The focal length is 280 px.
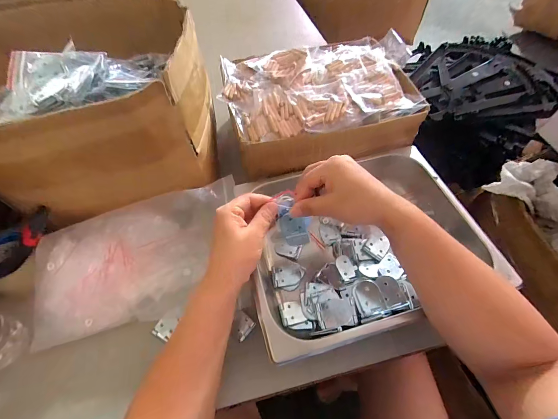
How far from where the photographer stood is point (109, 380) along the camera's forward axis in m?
0.373

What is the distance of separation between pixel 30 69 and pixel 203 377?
419 millimetres

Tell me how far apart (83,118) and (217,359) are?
0.946ft

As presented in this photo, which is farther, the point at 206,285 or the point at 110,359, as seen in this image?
the point at 110,359

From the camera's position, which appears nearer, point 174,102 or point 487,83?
point 174,102

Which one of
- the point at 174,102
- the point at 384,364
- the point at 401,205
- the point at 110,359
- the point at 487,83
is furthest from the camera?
the point at 487,83

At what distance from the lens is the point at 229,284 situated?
1.024ft

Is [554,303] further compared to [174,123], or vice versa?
[554,303]

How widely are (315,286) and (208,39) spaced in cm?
98.0

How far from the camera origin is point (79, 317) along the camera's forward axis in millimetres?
385

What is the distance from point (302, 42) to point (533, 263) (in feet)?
3.000

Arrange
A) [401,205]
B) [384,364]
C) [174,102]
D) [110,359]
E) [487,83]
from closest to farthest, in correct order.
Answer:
1. [401,205]
2. [174,102]
3. [110,359]
4. [384,364]
5. [487,83]

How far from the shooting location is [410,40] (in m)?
1.530

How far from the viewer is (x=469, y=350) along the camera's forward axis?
29.2cm

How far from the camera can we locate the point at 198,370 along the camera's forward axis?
11.72 inches

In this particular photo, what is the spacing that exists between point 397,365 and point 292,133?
45.7cm

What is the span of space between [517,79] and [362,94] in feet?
1.359

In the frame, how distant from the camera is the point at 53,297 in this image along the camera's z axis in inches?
15.02

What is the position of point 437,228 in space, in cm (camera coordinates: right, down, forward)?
(16.2, 1.9, 28.9)

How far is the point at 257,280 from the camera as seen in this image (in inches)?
14.25

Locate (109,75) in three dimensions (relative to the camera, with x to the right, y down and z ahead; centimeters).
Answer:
(-21.1, -16.7, 35.2)

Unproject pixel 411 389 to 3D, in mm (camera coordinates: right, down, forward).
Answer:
(232, 316, 496)

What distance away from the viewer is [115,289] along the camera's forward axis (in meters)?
0.414
